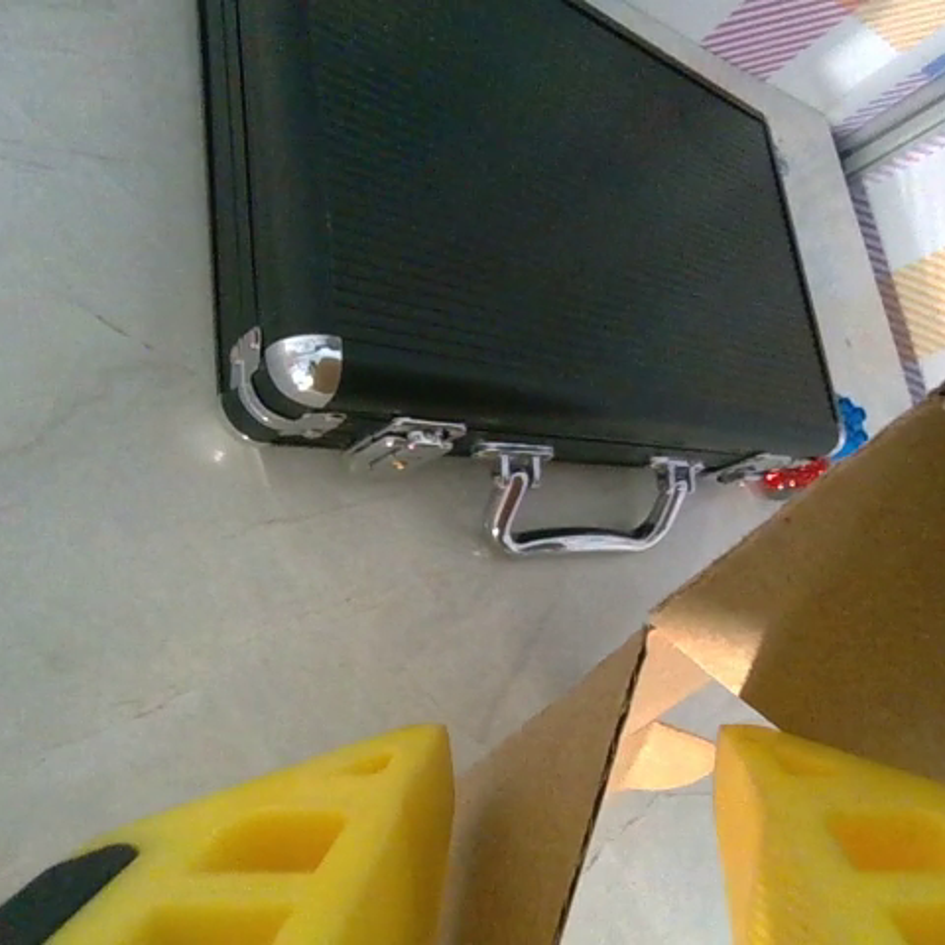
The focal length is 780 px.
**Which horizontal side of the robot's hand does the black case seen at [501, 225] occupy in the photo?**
left

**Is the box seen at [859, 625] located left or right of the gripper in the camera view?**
right

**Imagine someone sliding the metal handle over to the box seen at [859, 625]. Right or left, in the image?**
right

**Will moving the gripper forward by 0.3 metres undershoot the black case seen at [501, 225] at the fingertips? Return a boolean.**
False

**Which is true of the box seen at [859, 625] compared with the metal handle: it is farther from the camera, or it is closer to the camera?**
closer

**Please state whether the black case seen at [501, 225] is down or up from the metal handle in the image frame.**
up

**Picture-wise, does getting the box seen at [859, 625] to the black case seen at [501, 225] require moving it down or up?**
up

